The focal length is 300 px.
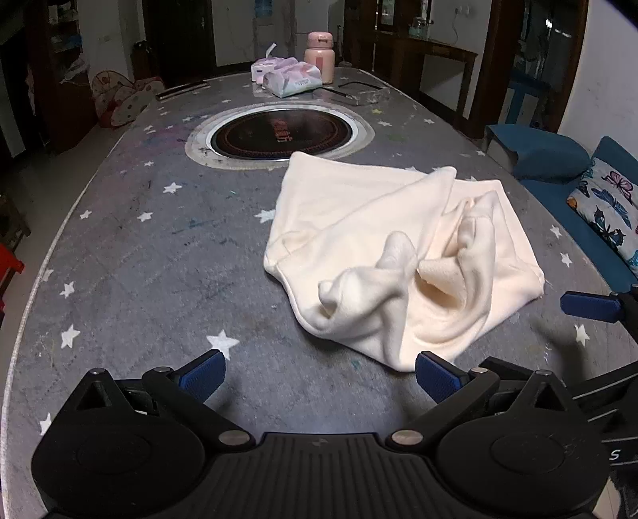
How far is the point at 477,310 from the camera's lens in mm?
175

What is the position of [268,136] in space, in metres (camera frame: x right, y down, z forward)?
(-0.085, -0.233, 0.434)

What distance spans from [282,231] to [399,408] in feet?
0.595

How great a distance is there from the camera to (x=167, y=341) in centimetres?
20.3

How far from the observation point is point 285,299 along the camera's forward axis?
230 millimetres

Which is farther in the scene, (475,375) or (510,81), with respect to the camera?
(510,81)

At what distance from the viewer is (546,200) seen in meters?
0.920

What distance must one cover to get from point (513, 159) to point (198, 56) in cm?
441.1

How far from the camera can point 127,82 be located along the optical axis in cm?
248.2

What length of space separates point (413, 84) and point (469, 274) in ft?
10.855

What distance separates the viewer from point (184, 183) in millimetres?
341

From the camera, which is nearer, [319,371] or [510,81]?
[319,371]

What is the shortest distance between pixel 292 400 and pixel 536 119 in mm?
3700

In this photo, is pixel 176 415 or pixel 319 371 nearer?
pixel 176 415

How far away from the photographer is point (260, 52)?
341.7 centimetres

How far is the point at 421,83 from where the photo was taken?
245.9 centimetres

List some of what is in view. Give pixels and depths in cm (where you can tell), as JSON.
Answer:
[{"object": "tissue pack", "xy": [293, 78], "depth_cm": 55.1}, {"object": "blue sofa", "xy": [558, 168], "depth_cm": 95.8}, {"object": "butterfly-print cushion", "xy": [610, 210]}, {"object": "pink bottle", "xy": [319, 58], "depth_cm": 59.5}, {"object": "table", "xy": [152, 248], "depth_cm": 26.6}, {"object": "round black cooktop", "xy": [281, 134], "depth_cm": 44.1}]

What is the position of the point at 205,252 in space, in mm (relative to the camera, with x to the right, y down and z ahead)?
(-107, -26, 261)
